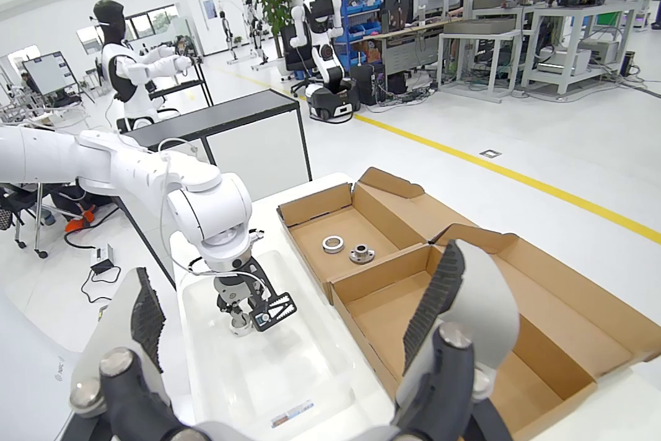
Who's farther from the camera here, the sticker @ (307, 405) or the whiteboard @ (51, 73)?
the whiteboard

